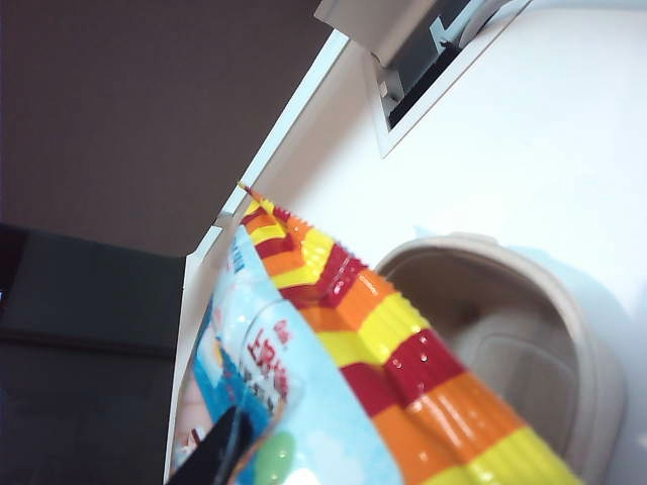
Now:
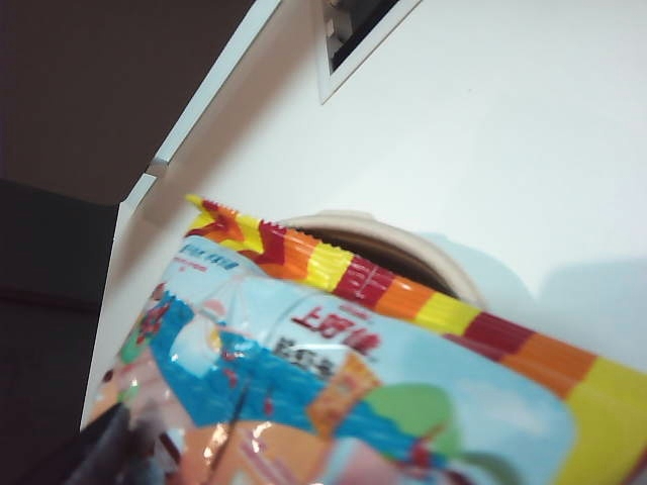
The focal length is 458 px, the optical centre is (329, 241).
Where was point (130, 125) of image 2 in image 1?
[200, 185]
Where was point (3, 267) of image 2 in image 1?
[70, 319]
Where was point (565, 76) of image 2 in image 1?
[621, 128]
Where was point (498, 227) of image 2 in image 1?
[574, 267]
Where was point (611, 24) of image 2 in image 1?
out of view
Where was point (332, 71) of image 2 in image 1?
[390, 128]
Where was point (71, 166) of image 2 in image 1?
[147, 225]
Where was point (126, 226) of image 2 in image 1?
[195, 275]
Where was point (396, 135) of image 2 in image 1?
[461, 184]
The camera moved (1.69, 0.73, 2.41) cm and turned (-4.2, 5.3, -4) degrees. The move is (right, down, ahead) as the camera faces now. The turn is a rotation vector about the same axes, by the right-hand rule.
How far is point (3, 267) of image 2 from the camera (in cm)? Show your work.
In image 1: (70, 319)
Lens distortion: small
Without the rotation = (70, 319) rotated by (4.2, -5.3, 4) degrees = (9, 268)
Shift in x = 9 − 3 = 6 px, too small to triangulate
Depth ≈ 241.7 cm
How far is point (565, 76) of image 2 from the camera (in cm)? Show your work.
In image 1: (621, 128)
Lens distortion: small
Without the rotation = (621, 128) rotated by (4.2, -5.3, 4) degrees = (577, 117)
Shift in y = 117 − 76 = 41 px
Pixels from centre = 117 − 241 = -124 px
Depth = (focal length × move down − pixels from centre × move ahead) ÷ shift = (458 × 0.73 − (-124) × 2.41) ÷ 41 = (334.34 − (-298.84)) ÷ 41 = 633.18 ÷ 41 = 15.4 cm
